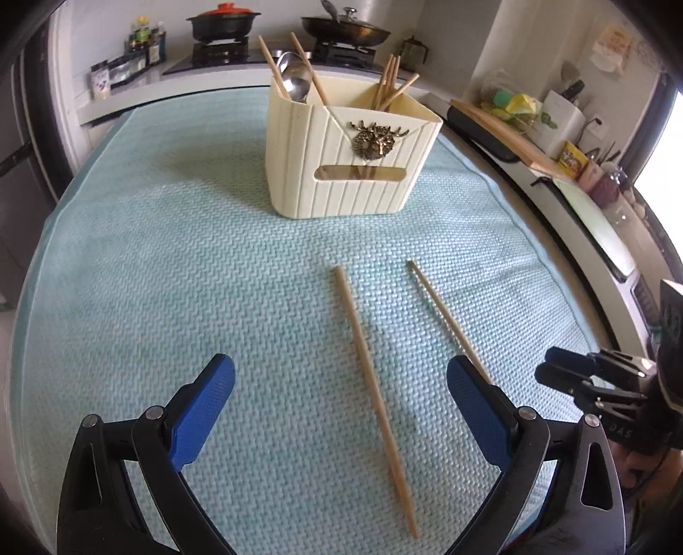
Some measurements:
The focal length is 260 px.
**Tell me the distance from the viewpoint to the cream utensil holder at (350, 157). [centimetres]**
22.1cm

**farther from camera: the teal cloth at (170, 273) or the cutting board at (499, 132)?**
the cutting board

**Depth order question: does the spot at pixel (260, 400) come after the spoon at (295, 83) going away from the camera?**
no

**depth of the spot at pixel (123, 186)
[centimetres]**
25.3cm

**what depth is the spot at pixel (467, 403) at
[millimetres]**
88mm

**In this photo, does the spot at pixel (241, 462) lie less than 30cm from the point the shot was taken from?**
yes

